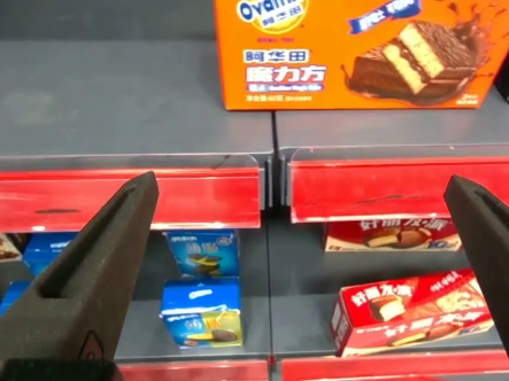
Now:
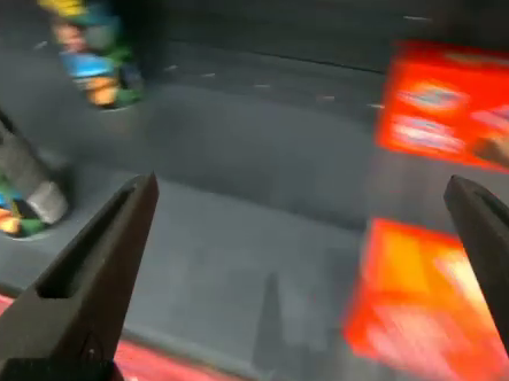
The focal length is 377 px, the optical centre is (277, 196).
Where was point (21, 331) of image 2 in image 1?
on the gripper
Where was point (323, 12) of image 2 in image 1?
out of view
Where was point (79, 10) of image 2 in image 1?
out of view
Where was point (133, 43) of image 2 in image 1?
out of view
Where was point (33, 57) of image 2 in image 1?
out of view
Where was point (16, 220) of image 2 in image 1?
out of view
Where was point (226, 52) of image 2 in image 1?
out of view
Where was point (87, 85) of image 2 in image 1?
out of view
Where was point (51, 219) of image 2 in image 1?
out of view
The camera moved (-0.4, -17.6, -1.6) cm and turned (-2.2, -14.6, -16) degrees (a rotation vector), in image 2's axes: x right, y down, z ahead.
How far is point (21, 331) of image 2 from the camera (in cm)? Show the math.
In image 1: it moves with the camera, so can't triangulate
Depth ≈ 6.7 cm
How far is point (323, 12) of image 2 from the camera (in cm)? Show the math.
In image 1: out of view, so can't triangulate
Depth ≈ 36.4 cm
